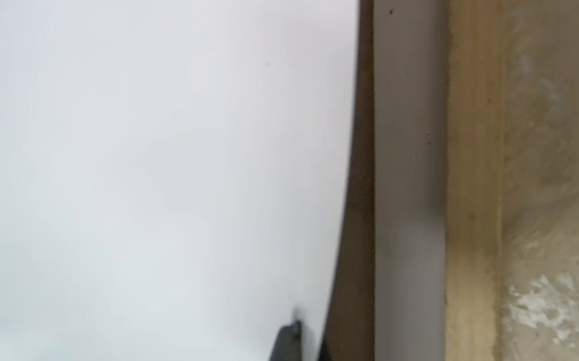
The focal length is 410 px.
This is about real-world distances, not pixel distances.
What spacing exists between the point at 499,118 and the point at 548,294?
0.175 feet

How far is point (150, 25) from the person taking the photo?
0.308ft

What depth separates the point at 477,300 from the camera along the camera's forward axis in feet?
0.47

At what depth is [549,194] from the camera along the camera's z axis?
0.415 feet

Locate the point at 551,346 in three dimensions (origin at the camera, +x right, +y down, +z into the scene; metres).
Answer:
(0.083, 0.048, 0.135)

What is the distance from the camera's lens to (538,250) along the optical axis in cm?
13.1

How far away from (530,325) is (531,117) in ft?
0.20

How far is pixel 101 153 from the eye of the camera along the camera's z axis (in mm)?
116

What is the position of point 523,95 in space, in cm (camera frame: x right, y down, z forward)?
(7.3, -2.5, 12.4)

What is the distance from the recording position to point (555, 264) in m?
0.13

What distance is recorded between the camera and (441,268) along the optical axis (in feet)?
0.48

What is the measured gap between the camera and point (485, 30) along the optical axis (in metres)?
0.12

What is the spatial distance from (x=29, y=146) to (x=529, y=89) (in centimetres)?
15.8

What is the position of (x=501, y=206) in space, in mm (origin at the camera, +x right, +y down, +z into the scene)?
(69, 7, 134)

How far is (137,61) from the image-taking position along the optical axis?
3.92 inches
